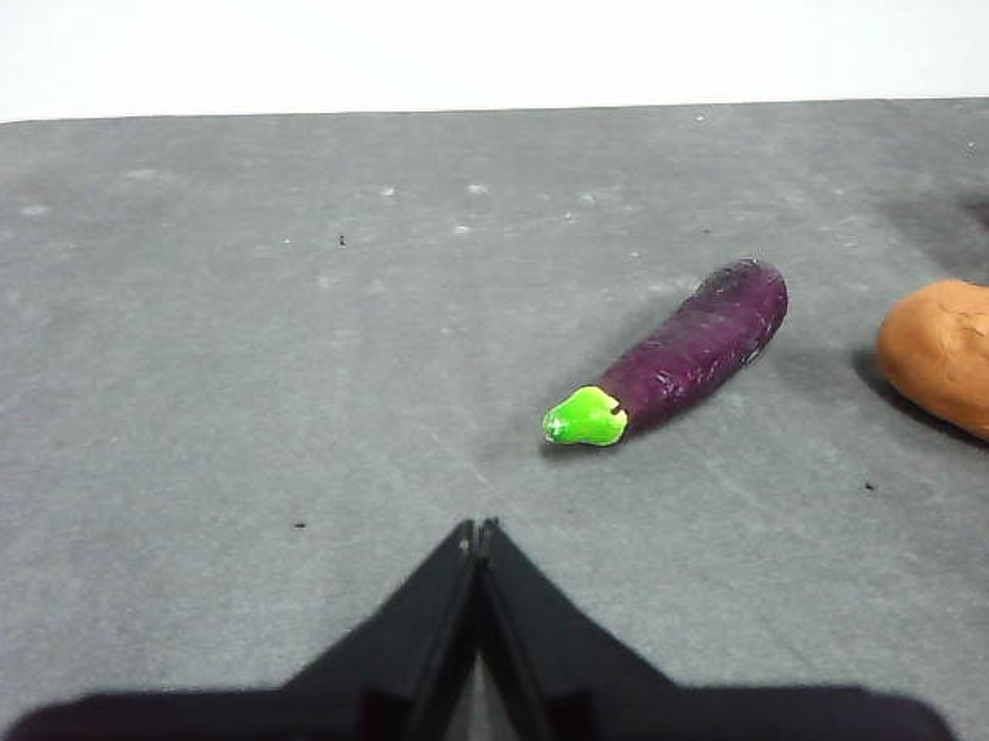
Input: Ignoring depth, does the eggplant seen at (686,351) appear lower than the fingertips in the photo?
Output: no
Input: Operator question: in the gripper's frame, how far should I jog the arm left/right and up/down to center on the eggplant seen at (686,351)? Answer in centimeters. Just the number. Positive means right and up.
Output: [8.9, -2.1]
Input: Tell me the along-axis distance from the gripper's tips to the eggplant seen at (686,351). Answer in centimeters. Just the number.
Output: 18.6
